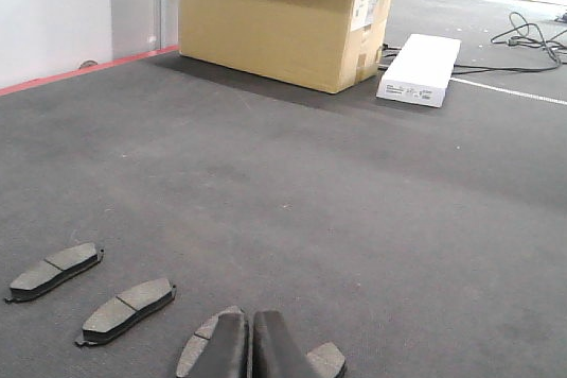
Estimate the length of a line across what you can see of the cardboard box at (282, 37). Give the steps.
Real size: about 51.0 cm
Opposite edges: (179, 37), (383, 37)
Size in pixels = 383 - 179 = 204 px
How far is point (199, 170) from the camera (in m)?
0.805
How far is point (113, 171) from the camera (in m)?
0.780
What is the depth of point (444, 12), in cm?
248.2
